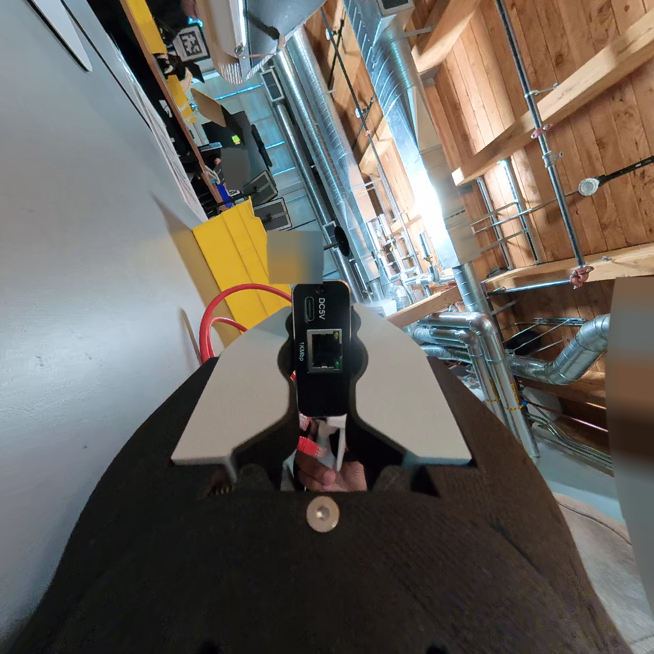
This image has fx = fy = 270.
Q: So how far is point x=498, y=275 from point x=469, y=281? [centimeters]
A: 61.4 centimeters.
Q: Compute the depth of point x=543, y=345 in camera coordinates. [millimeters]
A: 3118 millimeters.
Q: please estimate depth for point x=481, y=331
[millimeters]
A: 2628 millimeters.
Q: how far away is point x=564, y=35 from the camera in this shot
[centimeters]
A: 197.7 centimeters.
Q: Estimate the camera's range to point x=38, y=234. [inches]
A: 4.1 inches.
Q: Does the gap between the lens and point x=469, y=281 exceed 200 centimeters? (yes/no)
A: Yes.
